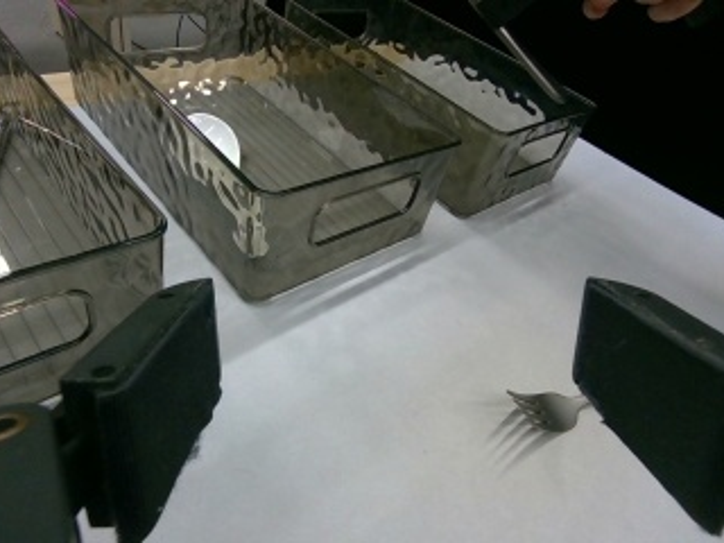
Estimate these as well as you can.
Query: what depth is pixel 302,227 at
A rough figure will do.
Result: 25 centimeters
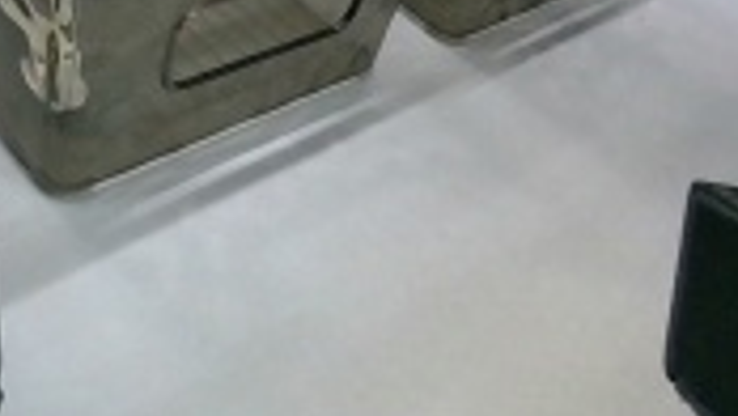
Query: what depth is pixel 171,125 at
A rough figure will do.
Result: 28 centimeters
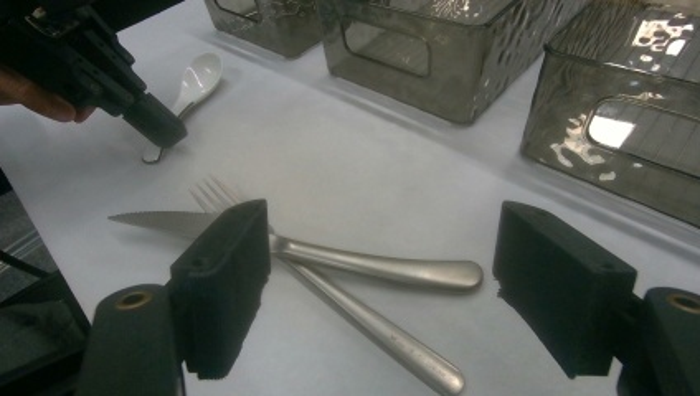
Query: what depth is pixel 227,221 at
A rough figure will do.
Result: 9 centimeters
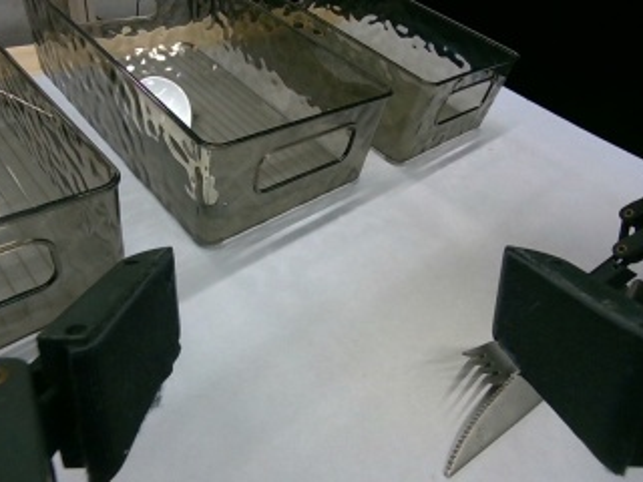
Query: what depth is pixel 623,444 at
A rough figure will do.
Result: 7 centimeters
